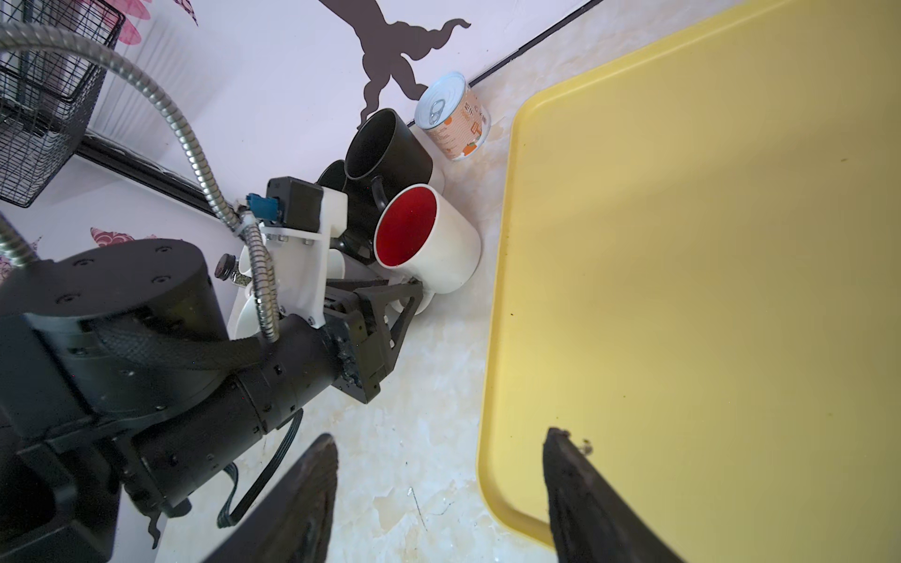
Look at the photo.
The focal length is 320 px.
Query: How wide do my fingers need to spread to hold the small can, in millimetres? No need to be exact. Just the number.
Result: 92
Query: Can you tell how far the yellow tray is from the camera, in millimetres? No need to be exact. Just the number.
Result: 206
